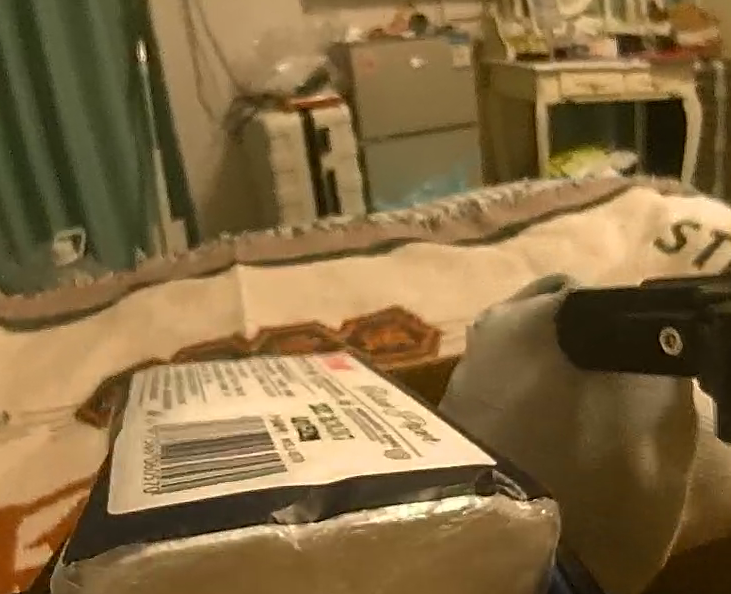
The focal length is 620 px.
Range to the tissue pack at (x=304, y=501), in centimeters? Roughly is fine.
9 centimeters.
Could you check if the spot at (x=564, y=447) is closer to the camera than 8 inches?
yes
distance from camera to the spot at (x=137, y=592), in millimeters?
I'd estimate 74 millimeters.
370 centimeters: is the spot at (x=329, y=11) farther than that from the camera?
no
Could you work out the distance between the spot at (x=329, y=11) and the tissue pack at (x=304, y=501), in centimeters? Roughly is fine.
Just about 214 centimeters.
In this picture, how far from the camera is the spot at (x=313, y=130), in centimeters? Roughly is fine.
Around 172 centimeters.
